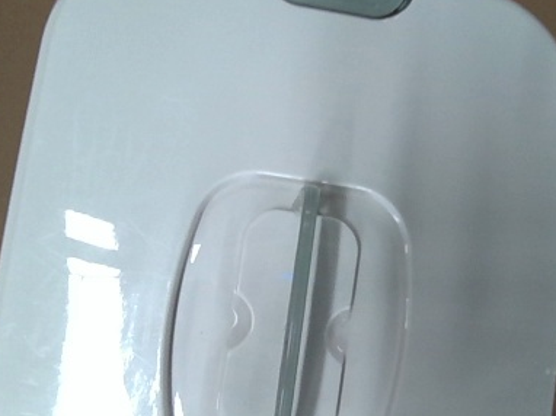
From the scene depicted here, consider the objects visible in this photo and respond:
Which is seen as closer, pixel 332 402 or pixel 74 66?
pixel 332 402

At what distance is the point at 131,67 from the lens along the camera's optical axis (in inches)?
10.03

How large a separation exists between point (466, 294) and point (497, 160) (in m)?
0.061

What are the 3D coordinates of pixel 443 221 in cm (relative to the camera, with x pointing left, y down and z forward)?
(-7.2, 0.6, 24.0)

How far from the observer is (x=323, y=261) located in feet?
0.793

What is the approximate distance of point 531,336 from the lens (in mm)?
231

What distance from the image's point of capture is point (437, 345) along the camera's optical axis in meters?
0.233

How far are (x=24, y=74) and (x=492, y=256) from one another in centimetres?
32.9

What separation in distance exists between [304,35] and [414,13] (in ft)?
0.163

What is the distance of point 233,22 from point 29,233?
4.85 inches

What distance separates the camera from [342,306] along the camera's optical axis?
0.782 ft

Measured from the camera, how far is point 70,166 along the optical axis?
25.0 centimetres

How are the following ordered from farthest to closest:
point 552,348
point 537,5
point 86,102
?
point 537,5 > point 86,102 > point 552,348

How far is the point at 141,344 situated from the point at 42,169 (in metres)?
0.083

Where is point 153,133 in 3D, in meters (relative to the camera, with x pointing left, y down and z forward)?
(0.052, -0.031, 0.251)

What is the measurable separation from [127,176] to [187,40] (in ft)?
0.211

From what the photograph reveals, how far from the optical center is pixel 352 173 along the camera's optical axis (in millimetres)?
244

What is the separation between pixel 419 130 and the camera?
0.802ft

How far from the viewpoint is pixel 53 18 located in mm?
260

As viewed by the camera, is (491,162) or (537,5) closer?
(491,162)

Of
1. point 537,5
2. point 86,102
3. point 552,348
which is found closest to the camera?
point 552,348

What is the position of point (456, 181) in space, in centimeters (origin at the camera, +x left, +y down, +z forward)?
(-7.8, -1.2, 24.1)
